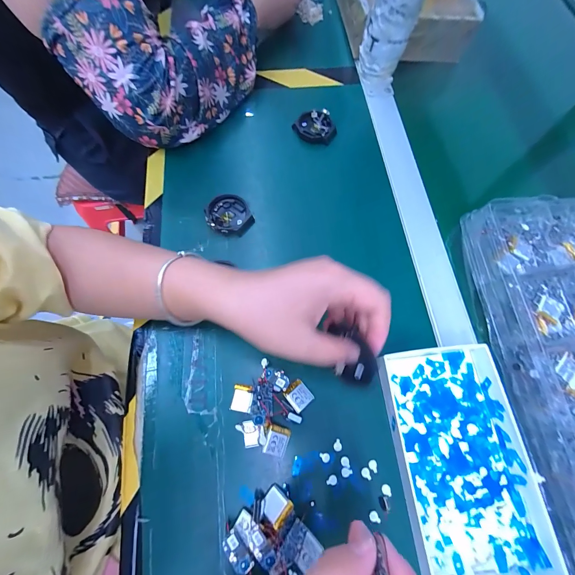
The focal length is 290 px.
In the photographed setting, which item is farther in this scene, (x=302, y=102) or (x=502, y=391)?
(x=302, y=102)

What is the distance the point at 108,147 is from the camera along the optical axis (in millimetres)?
510

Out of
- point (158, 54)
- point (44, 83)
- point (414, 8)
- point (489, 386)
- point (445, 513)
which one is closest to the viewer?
point (445, 513)

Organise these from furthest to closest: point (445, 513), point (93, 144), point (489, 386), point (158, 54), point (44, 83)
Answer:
point (93, 144)
point (44, 83)
point (158, 54)
point (489, 386)
point (445, 513)

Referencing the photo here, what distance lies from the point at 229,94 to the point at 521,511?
535mm

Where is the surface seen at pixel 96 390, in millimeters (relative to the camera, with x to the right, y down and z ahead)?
(-202, 109, 306)

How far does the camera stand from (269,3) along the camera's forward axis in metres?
0.459

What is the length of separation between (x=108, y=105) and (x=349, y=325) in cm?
34.5

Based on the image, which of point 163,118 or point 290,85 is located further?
point 290,85

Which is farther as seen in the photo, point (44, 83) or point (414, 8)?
point (44, 83)

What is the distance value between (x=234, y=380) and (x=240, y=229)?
164 mm

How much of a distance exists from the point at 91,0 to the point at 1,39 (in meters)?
0.192

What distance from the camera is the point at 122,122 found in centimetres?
33.1

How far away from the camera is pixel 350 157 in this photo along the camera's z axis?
1.318ft

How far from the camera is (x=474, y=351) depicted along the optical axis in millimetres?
283

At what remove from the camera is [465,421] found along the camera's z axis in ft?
0.863

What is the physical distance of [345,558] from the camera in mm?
147

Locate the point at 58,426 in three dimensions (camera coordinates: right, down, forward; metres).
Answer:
(-0.179, 0.108, 0.225)

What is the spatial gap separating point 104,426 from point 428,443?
317 millimetres

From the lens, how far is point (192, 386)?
0.274 m

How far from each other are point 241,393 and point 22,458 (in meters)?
0.155

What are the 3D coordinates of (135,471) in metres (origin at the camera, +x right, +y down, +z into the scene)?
(-0.131, 0.158, 0.248)

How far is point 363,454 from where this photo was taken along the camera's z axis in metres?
0.257
